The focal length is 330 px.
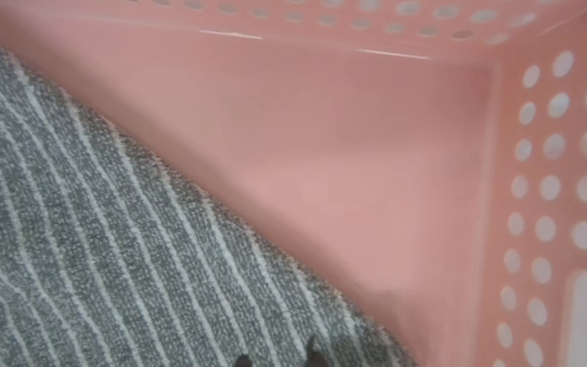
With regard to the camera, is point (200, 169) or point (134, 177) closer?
point (134, 177)

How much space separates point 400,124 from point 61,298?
180 millimetres

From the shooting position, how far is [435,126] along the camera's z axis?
17.1 cm

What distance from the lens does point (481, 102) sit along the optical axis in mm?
170

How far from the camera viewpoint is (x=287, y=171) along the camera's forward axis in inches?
6.67

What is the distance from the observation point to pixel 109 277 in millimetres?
148

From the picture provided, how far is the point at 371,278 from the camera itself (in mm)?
171

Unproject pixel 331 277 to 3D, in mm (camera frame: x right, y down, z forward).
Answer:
(19, 45, 170)

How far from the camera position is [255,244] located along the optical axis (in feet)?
0.48

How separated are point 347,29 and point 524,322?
0.14m

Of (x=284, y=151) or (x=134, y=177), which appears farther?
(x=284, y=151)

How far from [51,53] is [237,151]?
0.347 feet

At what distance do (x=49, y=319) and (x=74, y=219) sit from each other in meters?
0.04

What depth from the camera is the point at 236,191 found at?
16.8 cm

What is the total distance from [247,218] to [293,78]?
0.232 ft

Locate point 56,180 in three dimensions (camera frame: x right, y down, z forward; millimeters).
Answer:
(-109, -1, 146)

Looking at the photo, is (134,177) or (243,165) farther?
(243,165)

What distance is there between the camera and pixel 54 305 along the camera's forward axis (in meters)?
0.15

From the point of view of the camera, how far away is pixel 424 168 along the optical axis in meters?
0.17

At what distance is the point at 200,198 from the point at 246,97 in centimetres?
5.5

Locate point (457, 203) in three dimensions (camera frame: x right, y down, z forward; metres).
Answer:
(0.082, 0.010, 0.171)
